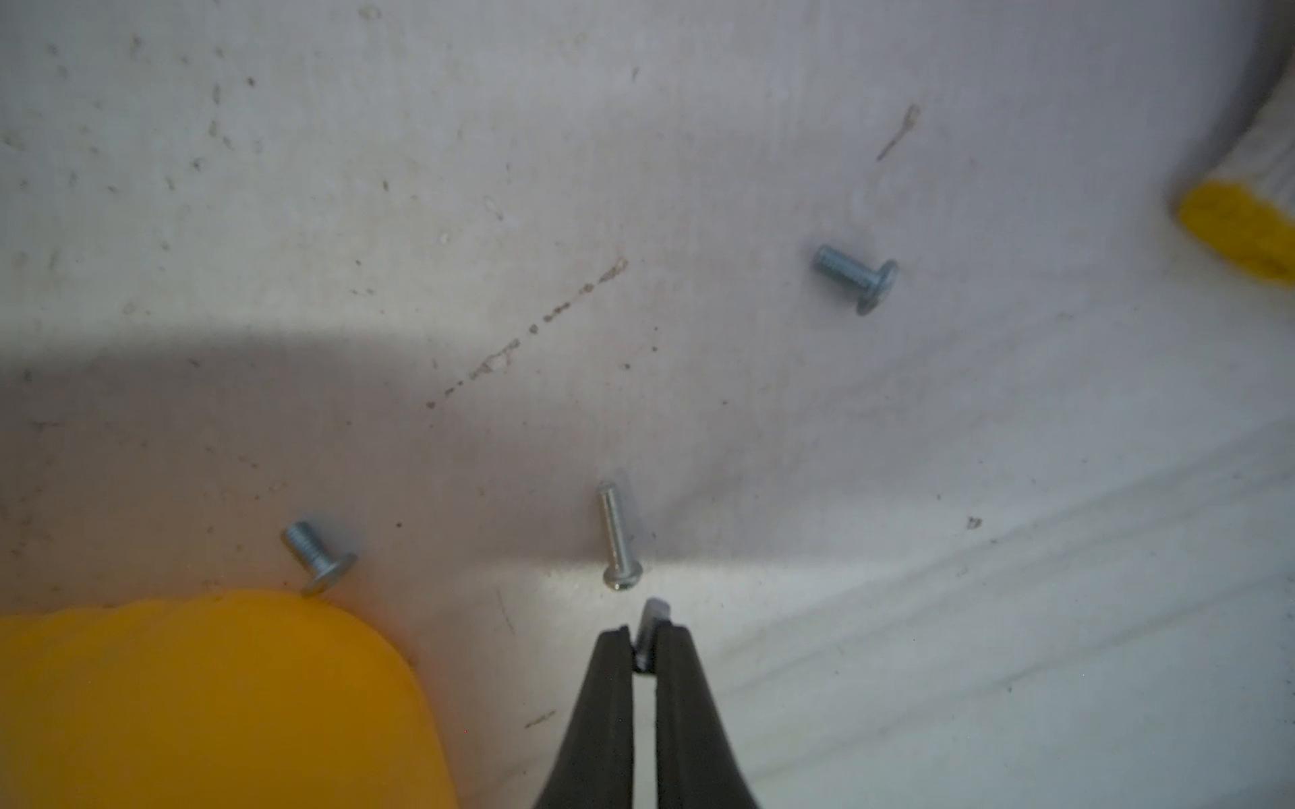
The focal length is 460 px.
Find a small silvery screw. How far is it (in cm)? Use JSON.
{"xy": [622, 571], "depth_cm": 11.5}
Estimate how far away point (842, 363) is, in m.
0.11
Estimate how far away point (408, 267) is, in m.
0.10
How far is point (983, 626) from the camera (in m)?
0.13
